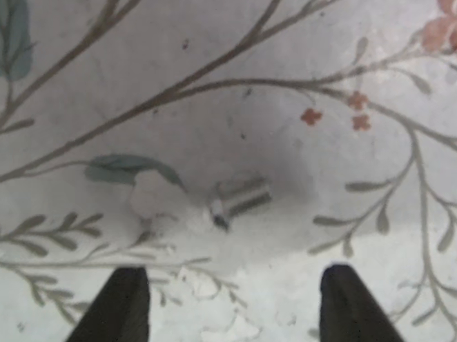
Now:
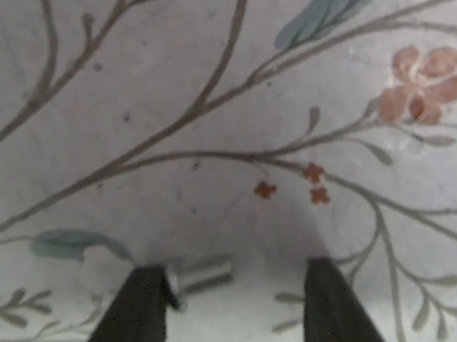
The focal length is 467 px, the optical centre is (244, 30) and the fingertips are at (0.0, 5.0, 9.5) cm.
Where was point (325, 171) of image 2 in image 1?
[368, 99]
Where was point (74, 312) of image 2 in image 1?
[122, 235]
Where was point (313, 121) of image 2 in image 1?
[360, 50]
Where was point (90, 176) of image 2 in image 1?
[147, 103]
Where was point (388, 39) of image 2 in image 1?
out of view
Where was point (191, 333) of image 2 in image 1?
[232, 255]
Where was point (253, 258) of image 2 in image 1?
[295, 183]
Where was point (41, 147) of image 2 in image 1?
[102, 74]
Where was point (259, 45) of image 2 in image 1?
out of view
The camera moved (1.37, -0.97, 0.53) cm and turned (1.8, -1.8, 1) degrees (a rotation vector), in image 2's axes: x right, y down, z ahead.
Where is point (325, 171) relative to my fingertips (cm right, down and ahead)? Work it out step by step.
Match in image 1: (368, 99)
Lens distortion: small
Corrected for the turn = (368, 99) rotated by (-1.8, 1.8, -1) degrees = (386, 112)
Shift in x = 386 − 325 = 61 px
Pixels from centre = 386 − 244 = 142 px
Depth = (focal length × move right − pixels from centre × move ahead) / shift = (467 × 1.37 − 142 × 0.53) / 61 = (639.79 − 75.26) / 61 = 564.53 / 61 = 9.3 cm
Right of the camera ≈ 1.6 cm
Down from the camera ≈ 2.6 cm
Offset = (right, down, depth) − fingertips = (1.6, 2.6, 9.3) − (0.0, 5.0, 9.5) = (1.6, -2.4, -0.2) cm
Between the fingers? no
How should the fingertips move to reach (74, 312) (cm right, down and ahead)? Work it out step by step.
Match in image 1: (122, 235)
Lens distortion: small
Corrected for the turn = (122, 235) rotated by (-1.8, 1.8, -1) degrees = (140, 253)
Shift in x = 140 − 74 = 66 px
Pixels from centre = 140 − 244 = -104 px
Depth = (focal length × move right − pixels from centre × move ahead) / shift = (467 × 1.37 − (-104) × 0.53) / 66 = (639.79 − (-55.12)) / 66 = 694.91 / 66 = 10.5 cm
Right of the camera ≈ -3.8 cm
Down from the camera ≈ 6.0 cm
Offset = (right, down, depth) − fingertips = (-3.8, 6.0, 10.5) − (0.0, 5.0, 9.5) = (-3.8, 1.0, 1.0) cm
Between the fingers? maybe
